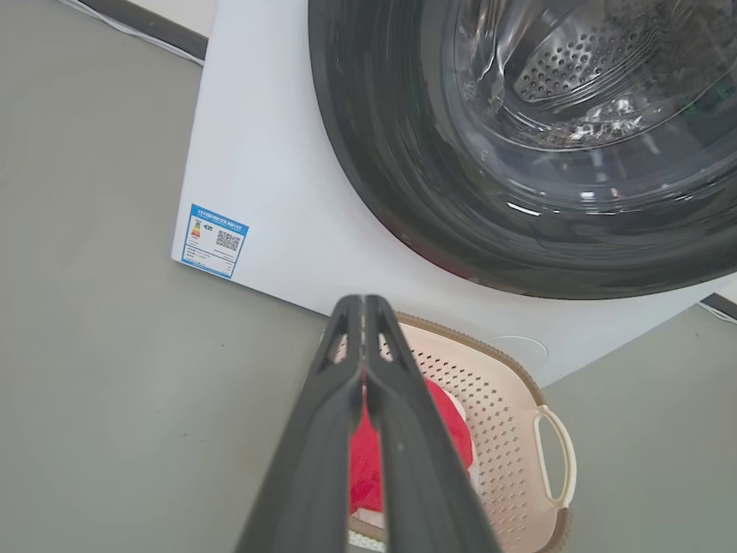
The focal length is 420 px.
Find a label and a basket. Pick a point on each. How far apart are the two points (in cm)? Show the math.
Label: pixel (216, 233), depth ≈ 49.9 cm
Basket: pixel (478, 375), depth ≈ 51.4 cm
Offset in the image plane ≈ 36.1 cm
Depth offset = 51.4 - 49.9 = 1.5 cm
Total distance = √(offset in the image plane² + depth offset²) = √(36.1² + 1.5²) = 36.1 cm
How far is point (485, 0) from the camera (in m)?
0.307
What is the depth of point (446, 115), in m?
0.358
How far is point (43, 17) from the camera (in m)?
0.793
